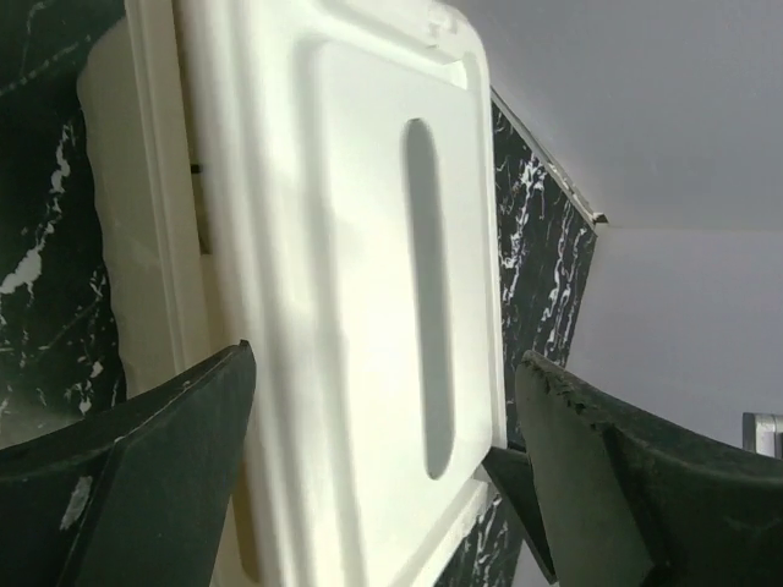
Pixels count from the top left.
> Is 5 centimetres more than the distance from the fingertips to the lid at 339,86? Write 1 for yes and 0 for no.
0
